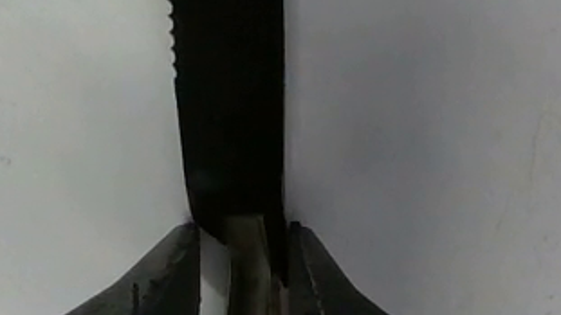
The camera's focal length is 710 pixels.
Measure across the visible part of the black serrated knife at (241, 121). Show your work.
True size ≈ 1.9 cm
Edges: (179, 124), (282, 120)
Size in the image = √((282 - 179)² + (124 - 120)²) = 103 px
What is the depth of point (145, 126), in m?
0.135
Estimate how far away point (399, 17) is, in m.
0.121
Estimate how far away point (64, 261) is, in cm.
15.4
